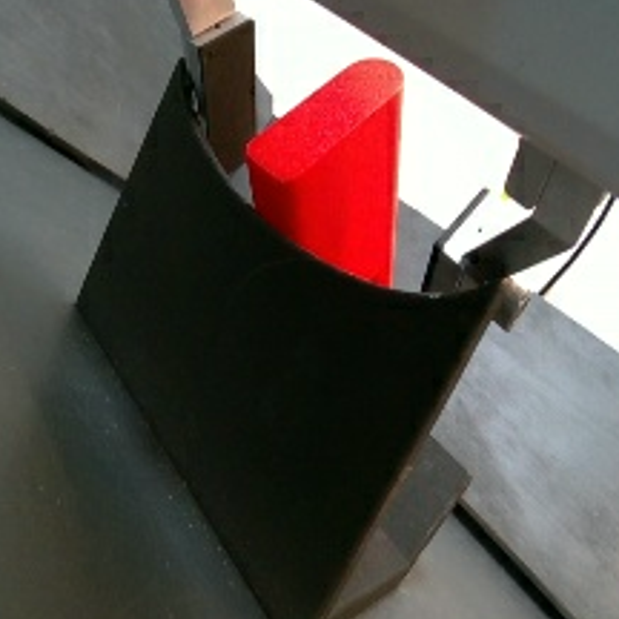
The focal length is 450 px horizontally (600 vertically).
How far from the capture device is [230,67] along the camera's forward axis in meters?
0.143

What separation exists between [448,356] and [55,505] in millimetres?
82

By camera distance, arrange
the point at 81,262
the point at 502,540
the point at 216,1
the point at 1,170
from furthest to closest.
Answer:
the point at 502,540 > the point at 1,170 > the point at 81,262 > the point at 216,1

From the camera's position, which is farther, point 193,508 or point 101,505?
point 193,508

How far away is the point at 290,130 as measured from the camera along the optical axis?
0.415 feet

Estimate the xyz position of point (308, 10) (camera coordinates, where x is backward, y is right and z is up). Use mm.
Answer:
(-743, -3, 365)

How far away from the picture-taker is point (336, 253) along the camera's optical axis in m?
0.142

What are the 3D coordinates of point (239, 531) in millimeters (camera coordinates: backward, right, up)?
(-110, -18, -42)

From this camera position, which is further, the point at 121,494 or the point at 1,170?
the point at 1,170

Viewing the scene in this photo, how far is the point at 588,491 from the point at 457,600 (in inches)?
6.80

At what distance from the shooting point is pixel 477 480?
304 millimetres

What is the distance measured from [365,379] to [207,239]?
5.8 cm

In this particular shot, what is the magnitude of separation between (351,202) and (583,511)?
26.1cm

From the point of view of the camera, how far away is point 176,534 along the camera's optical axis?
0.331 ft

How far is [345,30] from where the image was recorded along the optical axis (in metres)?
0.699

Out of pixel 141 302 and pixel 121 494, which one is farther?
pixel 141 302

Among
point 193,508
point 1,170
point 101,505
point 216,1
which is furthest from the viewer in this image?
point 1,170

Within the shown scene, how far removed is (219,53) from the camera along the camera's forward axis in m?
0.139

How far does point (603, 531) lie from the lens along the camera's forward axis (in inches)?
11.35

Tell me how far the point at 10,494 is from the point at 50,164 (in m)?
0.259

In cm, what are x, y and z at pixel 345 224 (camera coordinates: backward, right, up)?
(-13.9, 1.1, 1.9)

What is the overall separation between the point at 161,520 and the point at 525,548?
255 mm

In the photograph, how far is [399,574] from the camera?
152mm
